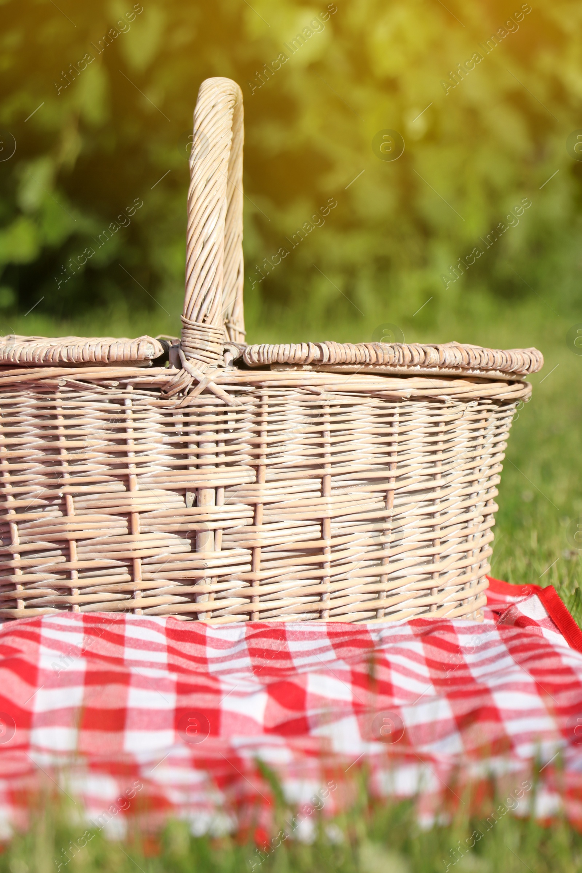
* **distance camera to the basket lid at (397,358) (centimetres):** 68.6
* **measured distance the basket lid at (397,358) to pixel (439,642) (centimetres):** 19.0
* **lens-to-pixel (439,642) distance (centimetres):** 67.9
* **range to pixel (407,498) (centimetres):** 72.8
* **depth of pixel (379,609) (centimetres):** 73.0
